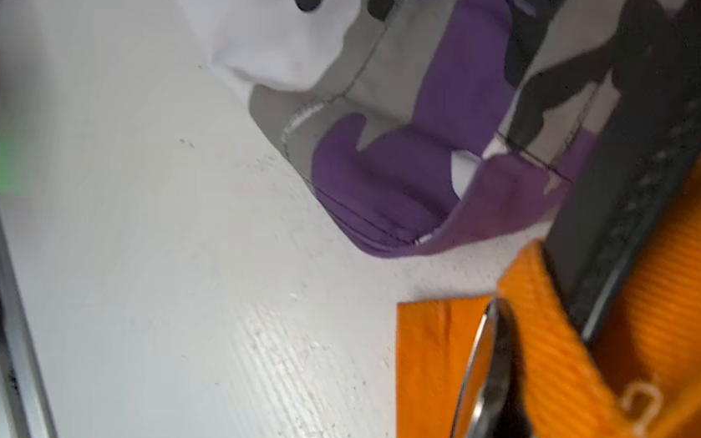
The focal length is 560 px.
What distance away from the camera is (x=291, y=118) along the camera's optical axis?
0.283 meters

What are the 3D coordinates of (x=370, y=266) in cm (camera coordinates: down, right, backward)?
(2.2, 1.2, -28.8)

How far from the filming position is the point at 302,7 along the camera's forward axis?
302mm

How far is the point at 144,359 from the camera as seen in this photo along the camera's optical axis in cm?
32.2

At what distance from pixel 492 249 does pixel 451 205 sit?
3.1 centimetres

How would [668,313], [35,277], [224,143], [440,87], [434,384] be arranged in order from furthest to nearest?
1. [35,277]
2. [224,143]
3. [440,87]
4. [434,384]
5. [668,313]

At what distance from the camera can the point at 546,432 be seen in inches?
2.64

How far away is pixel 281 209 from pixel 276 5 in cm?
9.9

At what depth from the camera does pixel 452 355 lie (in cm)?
25.9

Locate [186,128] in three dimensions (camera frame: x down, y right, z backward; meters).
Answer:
(-0.049, -0.090, -0.350)

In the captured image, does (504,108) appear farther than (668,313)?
Yes

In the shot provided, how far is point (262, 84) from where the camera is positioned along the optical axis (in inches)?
11.85

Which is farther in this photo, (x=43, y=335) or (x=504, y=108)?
(x=43, y=335)

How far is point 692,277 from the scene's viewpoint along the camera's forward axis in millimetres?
65

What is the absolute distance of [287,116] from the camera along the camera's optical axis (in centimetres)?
28.4

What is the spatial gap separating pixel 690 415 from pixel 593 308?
0.63 inches

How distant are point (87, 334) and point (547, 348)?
316 mm

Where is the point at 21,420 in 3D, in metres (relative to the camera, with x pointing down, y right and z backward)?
(0.100, -0.170, -0.345)

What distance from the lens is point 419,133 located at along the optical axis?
0.921ft

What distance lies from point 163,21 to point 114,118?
6.3 cm

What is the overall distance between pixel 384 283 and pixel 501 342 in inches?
8.14

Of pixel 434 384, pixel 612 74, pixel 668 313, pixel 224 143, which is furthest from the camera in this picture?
pixel 224 143

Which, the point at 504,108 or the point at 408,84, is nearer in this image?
the point at 504,108
